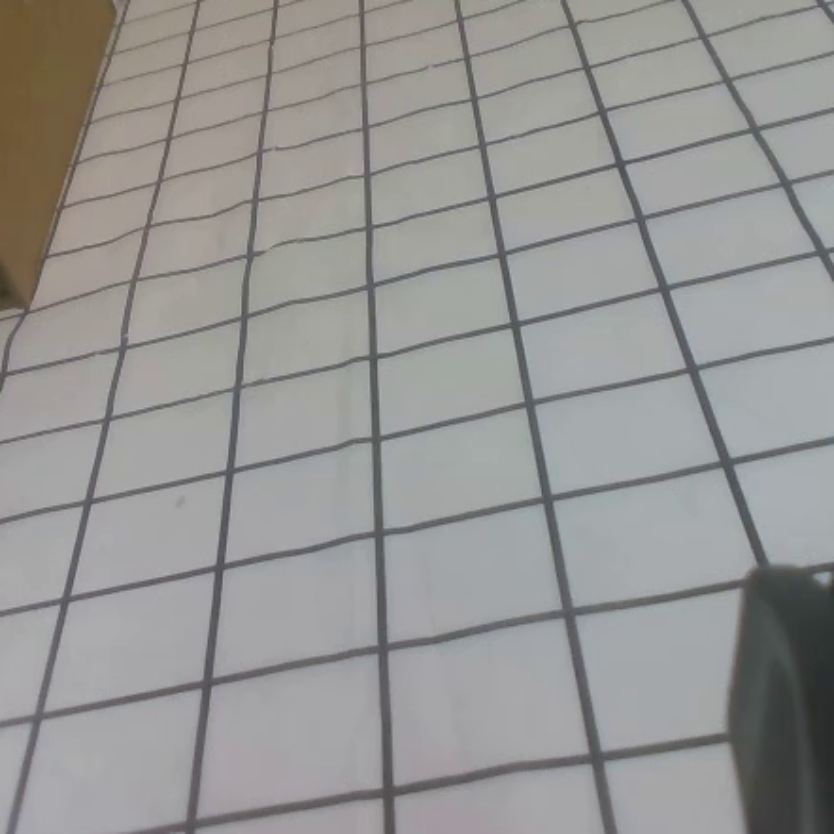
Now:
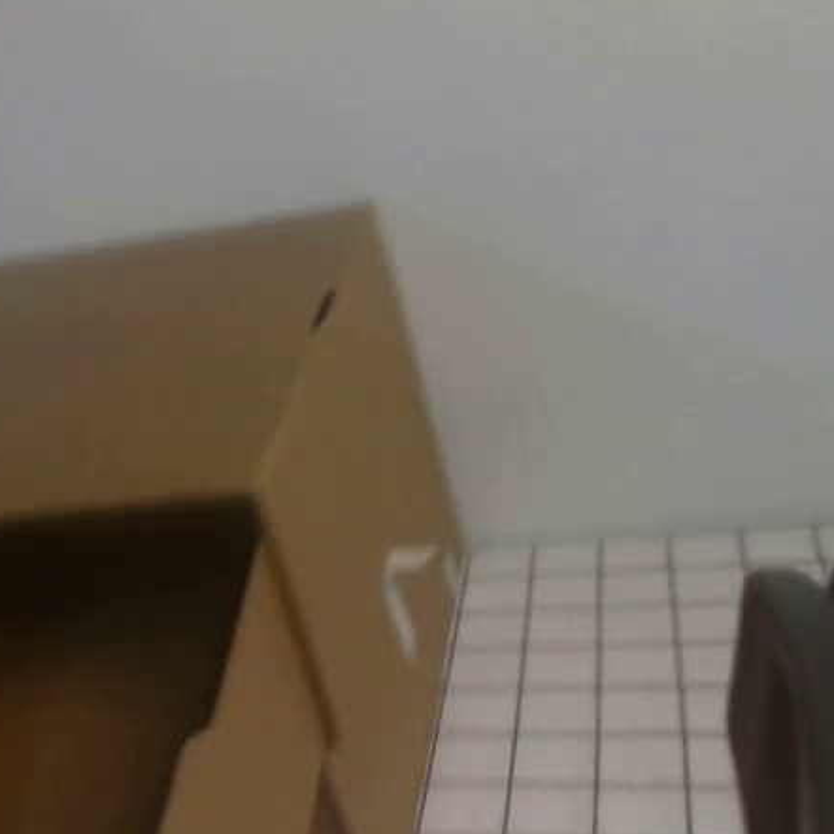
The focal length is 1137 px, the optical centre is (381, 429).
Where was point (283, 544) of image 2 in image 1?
out of view
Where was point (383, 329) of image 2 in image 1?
out of view
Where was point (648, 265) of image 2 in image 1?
out of view
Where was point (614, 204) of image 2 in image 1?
out of view
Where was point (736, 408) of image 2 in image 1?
out of view
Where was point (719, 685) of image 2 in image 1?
[398, 4]
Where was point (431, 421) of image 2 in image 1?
out of view
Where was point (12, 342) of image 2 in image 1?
out of view
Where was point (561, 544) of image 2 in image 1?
out of view
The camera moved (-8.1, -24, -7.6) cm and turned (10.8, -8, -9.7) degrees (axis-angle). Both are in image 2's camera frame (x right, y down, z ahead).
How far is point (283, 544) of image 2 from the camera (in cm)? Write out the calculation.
Same point in image 1: out of view, so can't triangulate
Depth by eye ≈ 46.2 cm
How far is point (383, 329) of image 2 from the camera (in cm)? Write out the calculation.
Same point in image 1: out of view, so can't triangulate
Depth by eye ≈ 65.2 cm
